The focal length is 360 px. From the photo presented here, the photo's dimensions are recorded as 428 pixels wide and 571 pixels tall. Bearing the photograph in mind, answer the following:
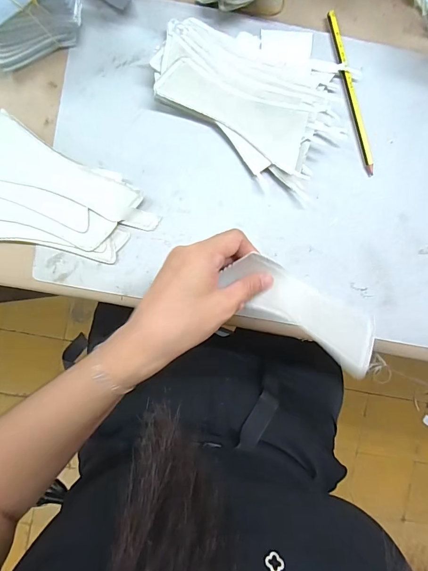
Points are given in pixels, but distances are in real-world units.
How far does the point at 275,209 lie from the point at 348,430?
1.017 metres

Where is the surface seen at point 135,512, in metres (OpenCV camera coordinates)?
(-0.041, 0.117, 0.183)

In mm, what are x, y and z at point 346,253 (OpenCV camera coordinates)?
(140, -34, 375)

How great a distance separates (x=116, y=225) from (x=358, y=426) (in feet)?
3.569

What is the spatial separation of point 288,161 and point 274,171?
1.7 cm

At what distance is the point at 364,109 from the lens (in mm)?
365

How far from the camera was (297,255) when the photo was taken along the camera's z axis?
0.375 meters

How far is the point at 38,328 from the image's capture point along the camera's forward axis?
114.8 centimetres

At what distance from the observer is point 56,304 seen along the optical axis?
1.152 metres

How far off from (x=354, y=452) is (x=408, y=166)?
3.422ft

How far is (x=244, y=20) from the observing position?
1.194ft

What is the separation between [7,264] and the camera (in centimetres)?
36.4

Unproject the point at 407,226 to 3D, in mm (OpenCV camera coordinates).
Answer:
(204, -63, 376)

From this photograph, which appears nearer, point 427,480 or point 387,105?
point 387,105

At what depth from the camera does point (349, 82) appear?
36.2 cm

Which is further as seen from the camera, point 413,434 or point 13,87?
point 413,434

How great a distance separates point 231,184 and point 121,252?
0.133 meters

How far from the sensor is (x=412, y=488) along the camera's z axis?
1.163 metres

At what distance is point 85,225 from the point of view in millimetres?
355

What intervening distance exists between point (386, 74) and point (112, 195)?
0.308m

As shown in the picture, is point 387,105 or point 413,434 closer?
point 387,105
